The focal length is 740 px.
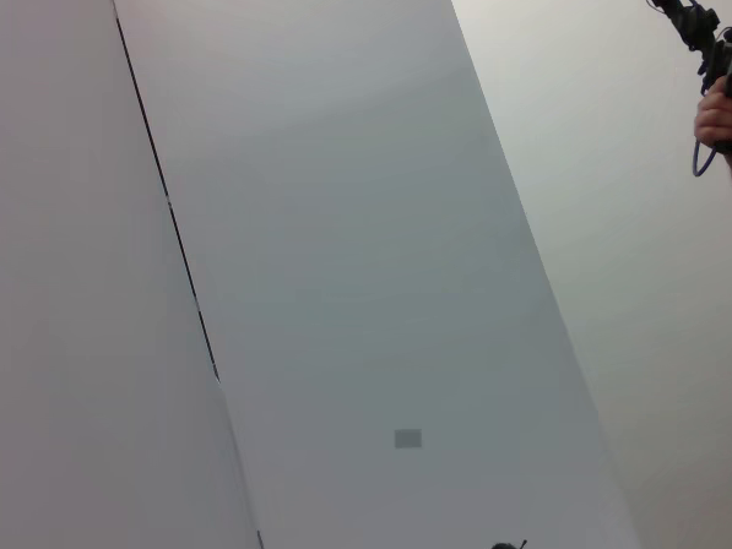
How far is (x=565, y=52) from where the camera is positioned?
1.808 m

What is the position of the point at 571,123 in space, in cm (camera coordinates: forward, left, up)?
(178.8, -48.7, 35.9)

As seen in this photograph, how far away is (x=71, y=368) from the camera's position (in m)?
0.663

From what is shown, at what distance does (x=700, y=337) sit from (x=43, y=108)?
1.450 meters

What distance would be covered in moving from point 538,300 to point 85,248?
1.587 feet

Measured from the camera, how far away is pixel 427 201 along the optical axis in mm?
870

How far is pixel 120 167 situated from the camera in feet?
2.815

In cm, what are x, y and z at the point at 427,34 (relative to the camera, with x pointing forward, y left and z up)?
(88.3, -7.2, 28.2)

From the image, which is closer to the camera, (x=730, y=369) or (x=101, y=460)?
(x=101, y=460)

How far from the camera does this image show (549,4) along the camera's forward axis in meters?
1.826

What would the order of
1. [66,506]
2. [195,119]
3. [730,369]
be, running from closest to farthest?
[66,506] < [195,119] < [730,369]

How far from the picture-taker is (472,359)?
0.847 m

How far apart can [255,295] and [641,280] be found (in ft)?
3.659

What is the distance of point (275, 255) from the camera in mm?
904

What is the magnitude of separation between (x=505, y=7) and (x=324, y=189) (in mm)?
1167

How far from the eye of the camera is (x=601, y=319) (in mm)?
1733

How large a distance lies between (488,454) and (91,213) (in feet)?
1.637

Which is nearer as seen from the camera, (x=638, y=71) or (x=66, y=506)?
(x=66, y=506)

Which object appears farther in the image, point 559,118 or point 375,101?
point 559,118

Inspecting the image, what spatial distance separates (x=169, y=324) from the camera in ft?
2.779

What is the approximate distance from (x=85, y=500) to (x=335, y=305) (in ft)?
1.177

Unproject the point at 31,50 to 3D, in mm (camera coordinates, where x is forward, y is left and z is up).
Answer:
(764, 341, 228)

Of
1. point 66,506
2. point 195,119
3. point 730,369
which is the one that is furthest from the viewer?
point 730,369
